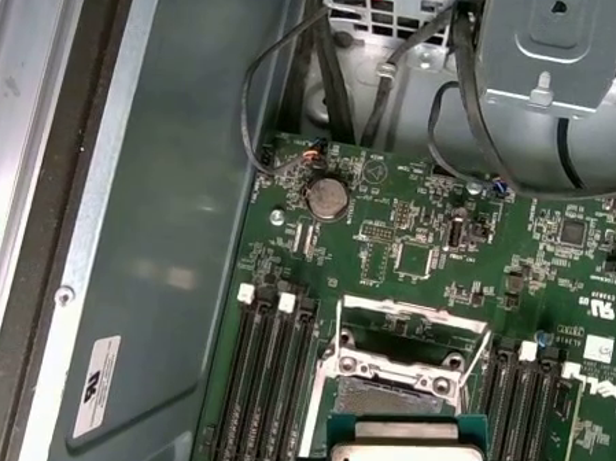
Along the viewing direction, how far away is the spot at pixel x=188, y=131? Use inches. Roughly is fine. About 8 inches.
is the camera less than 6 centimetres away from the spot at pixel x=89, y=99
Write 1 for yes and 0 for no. 0
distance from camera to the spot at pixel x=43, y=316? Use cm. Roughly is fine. About 13 centimetres.
